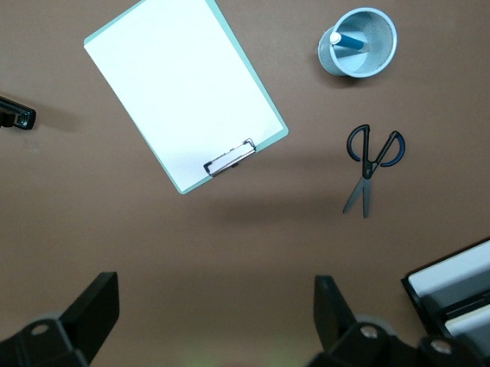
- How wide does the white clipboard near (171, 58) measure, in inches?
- 8.7 in.
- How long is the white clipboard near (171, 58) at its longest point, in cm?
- 30.9 cm.
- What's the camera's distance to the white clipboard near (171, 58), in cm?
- 55.5 cm.
